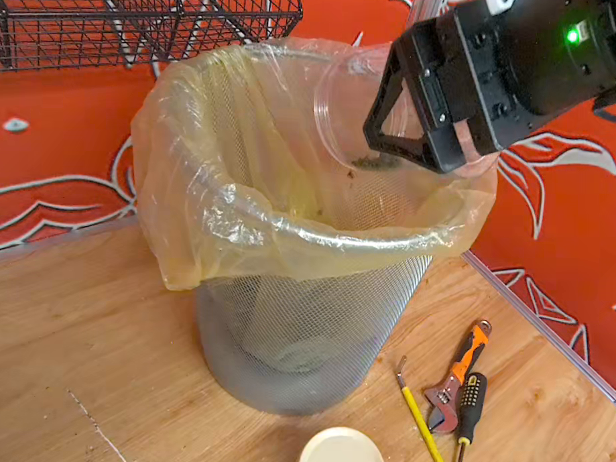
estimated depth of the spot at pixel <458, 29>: 23.4cm
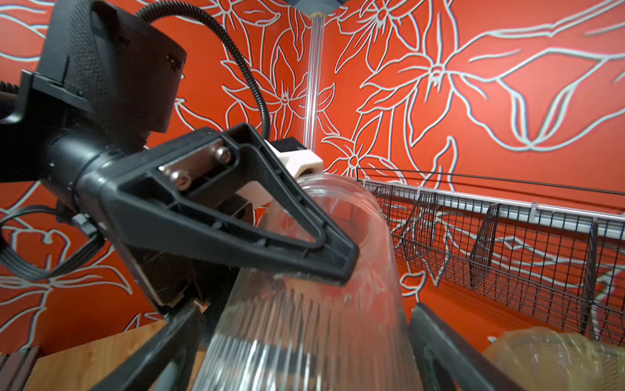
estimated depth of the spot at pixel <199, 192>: 9.5cm
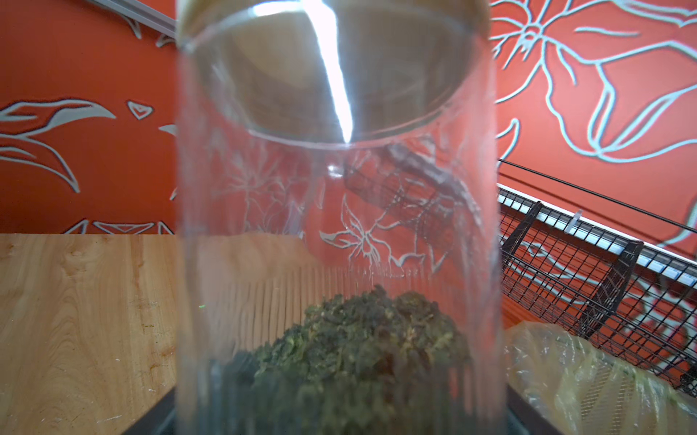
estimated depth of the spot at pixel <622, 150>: 36.4cm
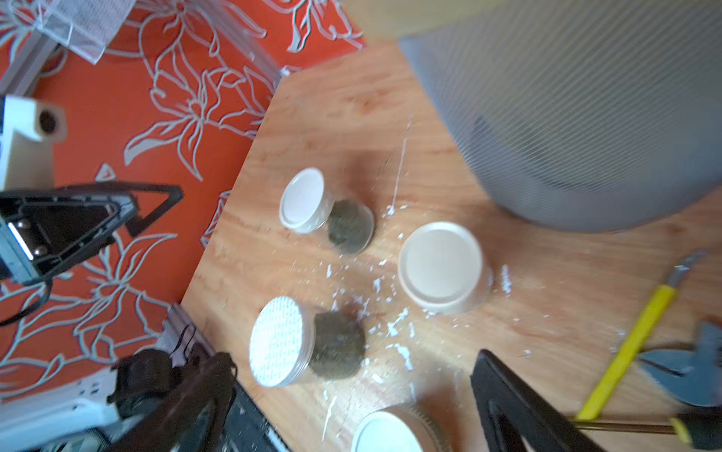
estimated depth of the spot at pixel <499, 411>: 8.2cm
